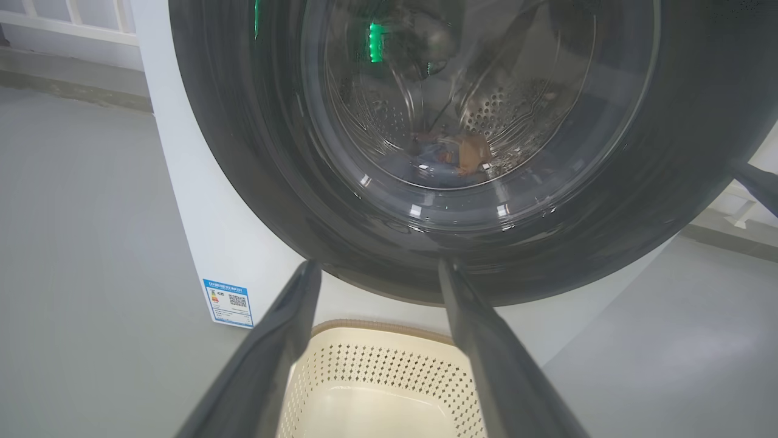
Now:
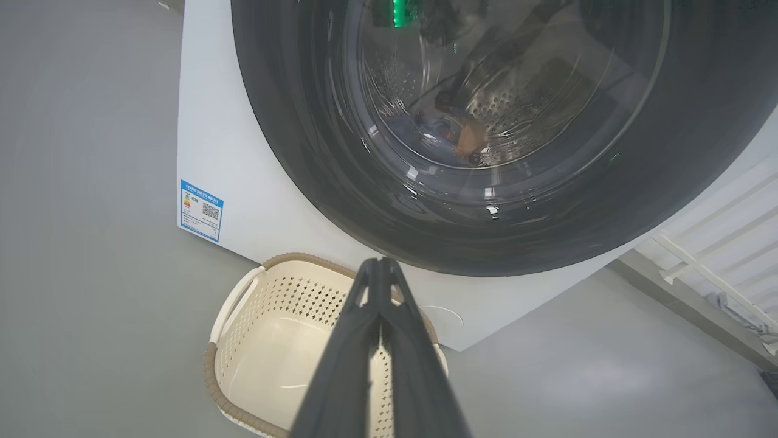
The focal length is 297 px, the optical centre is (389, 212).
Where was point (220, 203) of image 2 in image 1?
[244, 291]
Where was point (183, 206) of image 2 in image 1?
[213, 302]
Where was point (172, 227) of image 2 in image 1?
[207, 324]
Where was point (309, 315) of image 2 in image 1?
[359, 378]
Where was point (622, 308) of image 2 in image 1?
[699, 272]
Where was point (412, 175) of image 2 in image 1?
[415, 213]
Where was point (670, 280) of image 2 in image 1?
[741, 224]
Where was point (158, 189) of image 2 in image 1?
[188, 287]
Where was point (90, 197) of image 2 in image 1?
[126, 314]
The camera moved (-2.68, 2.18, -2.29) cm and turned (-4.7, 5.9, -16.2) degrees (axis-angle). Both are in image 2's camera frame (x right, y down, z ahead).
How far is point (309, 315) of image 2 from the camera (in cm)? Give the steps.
Same point in image 1: (359, 378)
Lens distortion: small
Corrected for the turn = (359, 378) rotated by (4.7, -5.9, 16.2) degrees = (289, 332)
Parallax in x = 289 - 309 = -20 px
Pixels from centre = 289 - 389 = -100 px
Depth = (focal length * move right - pixels from centre * move ahead) / parallax = (297 * (-2.68) - (-100) * (-2.29)) / (-20) = (-795.96 - 229) / (-20) = -1024.96 / (-20) = 51.2 cm
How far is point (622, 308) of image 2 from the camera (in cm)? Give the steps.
Same point in image 1: (699, 272)
Lens distortion: too large to triangulate
Depth: about 107.9 cm
